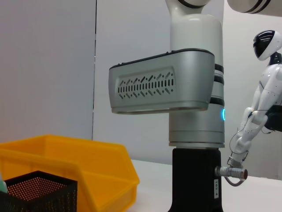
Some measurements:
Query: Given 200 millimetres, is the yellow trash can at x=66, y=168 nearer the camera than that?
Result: no
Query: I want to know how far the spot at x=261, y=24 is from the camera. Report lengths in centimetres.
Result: Depth: 244.5 centimetres.
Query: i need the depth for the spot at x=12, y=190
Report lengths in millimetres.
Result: I'd estimate 335 millimetres.
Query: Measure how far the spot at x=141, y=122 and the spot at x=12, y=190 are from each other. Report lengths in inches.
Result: I get 22.5 inches.
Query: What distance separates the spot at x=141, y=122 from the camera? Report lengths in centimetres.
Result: It's about 87.8 centimetres away.
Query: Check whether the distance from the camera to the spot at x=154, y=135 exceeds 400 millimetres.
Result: yes
